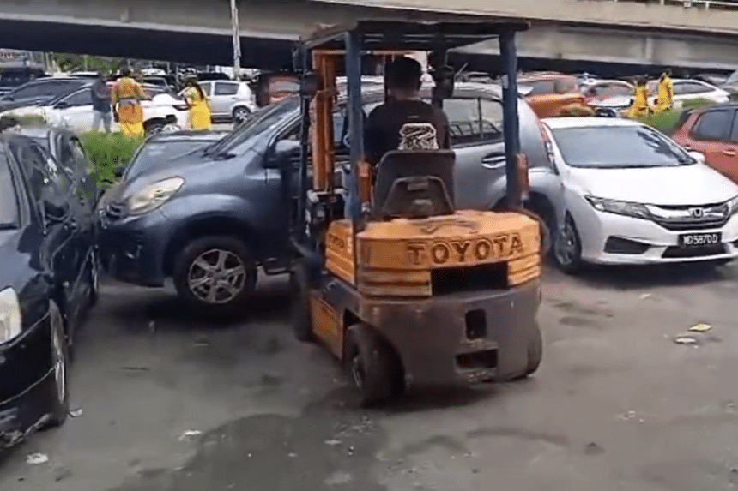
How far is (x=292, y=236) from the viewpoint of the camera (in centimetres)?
872

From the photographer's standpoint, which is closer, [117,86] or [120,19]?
[117,86]

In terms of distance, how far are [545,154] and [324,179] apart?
3247 millimetres

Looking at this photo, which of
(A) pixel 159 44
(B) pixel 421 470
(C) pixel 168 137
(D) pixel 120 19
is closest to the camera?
(B) pixel 421 470

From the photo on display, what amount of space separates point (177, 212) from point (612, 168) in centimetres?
439

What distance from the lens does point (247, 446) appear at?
641 centimetres

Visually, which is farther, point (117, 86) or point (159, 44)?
point (159, 44)

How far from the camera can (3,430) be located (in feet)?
19.5

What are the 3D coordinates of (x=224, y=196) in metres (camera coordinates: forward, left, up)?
(9.00, 1.12, 0.38)

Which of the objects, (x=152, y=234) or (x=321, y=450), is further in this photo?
(x=152, y=234)

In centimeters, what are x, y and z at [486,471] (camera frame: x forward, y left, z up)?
(593, -60, -115)

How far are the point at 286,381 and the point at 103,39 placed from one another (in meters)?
33.6

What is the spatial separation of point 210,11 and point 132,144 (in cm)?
2044

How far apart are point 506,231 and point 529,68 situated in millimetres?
36131

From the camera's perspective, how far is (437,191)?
7062 mm

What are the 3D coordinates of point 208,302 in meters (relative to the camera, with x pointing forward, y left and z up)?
(9.02, 1.24, -0.44)

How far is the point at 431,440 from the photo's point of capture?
641 centimetres

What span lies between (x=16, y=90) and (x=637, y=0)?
1989cm

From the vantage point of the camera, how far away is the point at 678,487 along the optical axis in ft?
18.6

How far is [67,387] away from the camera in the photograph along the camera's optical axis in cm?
711

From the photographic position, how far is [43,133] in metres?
10.0

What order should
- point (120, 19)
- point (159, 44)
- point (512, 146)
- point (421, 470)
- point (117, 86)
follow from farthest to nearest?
1. point (159, 44)
2. point (120, 19)
3. point (117, 86)
4. point (512, 146)
5. point (421, 470)

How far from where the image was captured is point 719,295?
394 inches
